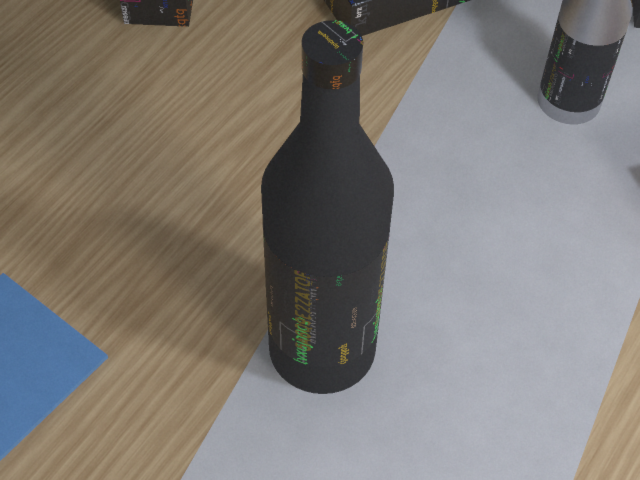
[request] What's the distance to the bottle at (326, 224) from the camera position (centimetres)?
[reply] Close to 59.7 centimetres.
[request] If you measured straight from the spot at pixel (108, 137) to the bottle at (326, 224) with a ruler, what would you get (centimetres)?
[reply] About 34.3 centimetres.
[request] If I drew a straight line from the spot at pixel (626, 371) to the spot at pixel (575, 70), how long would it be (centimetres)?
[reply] They're about 23.8 centimetres apart.
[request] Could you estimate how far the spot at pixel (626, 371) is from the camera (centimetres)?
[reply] The spot at pixel (626, 371) sits about 77.0 centimetres away.
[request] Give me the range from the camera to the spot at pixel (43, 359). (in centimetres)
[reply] About 76.4 centimetres from the camera.
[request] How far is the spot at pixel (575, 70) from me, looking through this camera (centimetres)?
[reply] That's 84.9 centimetres.
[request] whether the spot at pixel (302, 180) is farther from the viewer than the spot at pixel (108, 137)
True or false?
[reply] false
